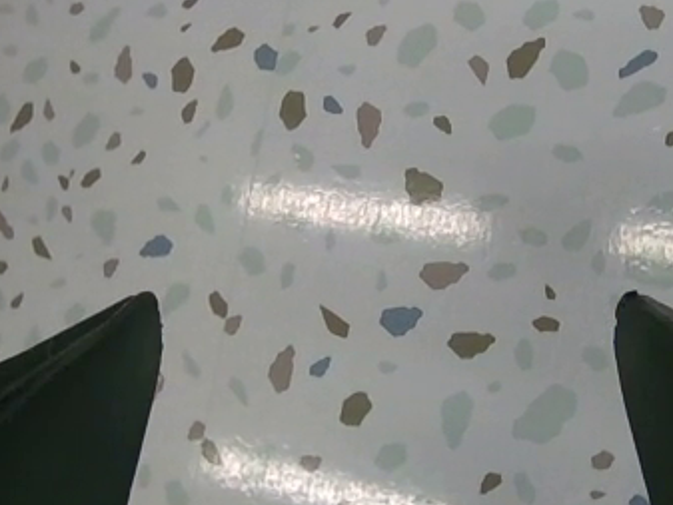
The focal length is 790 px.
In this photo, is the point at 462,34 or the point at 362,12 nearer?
the point at 462,34

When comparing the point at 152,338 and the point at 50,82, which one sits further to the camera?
the point at 50,82

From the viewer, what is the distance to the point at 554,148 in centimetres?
30.9

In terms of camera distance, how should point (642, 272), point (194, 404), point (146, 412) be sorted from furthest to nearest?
point (194, 404)
point (642, 272)
point (146, 412)

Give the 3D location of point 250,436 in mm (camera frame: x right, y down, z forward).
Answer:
(-37, 81, 354)

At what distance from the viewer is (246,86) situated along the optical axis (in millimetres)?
383

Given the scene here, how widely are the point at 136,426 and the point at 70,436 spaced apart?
0.029 metres

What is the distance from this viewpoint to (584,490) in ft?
0.939

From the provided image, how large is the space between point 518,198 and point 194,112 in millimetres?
172

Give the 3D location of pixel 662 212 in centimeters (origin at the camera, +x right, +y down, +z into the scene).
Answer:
(12.2, -1.5, 28.6)

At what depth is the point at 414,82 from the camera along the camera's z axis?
0.342 m

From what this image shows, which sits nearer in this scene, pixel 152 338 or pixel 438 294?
pixel 152 338

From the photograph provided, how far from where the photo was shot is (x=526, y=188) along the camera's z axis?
312 mm

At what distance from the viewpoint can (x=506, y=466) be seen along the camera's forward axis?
30.0 cm

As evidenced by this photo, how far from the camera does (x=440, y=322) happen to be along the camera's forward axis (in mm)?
321

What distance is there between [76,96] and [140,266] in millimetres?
109

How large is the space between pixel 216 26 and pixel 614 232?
0.731 ft

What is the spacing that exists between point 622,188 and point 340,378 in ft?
0.459

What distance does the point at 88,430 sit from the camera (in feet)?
0.385

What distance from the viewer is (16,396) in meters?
0.098

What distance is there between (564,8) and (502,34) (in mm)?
28

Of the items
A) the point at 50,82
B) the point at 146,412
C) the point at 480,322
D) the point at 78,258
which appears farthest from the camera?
the point at 50,82

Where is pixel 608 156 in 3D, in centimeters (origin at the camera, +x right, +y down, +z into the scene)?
(10.6, -3.7, 29.8)
